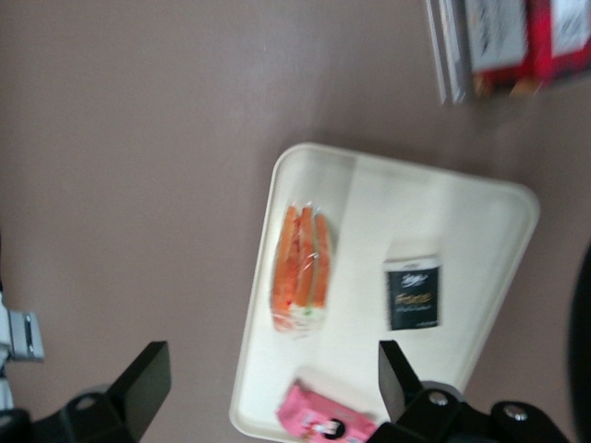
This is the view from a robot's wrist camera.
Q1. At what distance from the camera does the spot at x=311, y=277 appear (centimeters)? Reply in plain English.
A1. The depth of the spot at x=311, y=277 is 30.6cm.

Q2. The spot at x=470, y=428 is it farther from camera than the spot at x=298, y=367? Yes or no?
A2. No

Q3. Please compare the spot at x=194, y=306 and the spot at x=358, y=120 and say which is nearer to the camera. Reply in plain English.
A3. Between the spot at x=194, y=306 and the spot at x=358, y=120, the one closer to the camera is the spot at x=358, y=120.

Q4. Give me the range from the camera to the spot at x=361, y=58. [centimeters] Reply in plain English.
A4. The estimated depth of the spot at x=361, y=58 from the camera is 32.0cm.

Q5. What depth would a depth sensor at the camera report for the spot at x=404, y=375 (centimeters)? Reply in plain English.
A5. The camera sees the spot at x=404, y=375 at a depth of 11.1cm.

